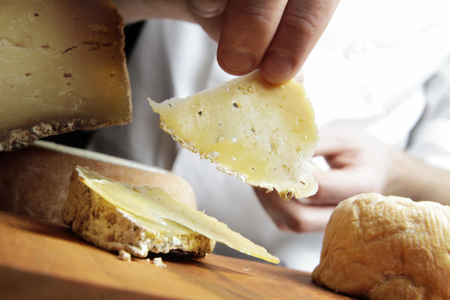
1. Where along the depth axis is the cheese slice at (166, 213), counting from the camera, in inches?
Around 7.8 inches.
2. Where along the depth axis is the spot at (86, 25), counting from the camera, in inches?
Around 9.3 inches.
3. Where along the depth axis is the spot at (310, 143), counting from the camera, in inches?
Around 8.3 inches.
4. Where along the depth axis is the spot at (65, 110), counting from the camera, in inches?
Around 9.2 inches.
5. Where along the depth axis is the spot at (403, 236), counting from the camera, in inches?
Around 7.7 inches.
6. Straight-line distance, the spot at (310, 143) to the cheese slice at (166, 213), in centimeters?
Straight line: 6.0 centimeters.
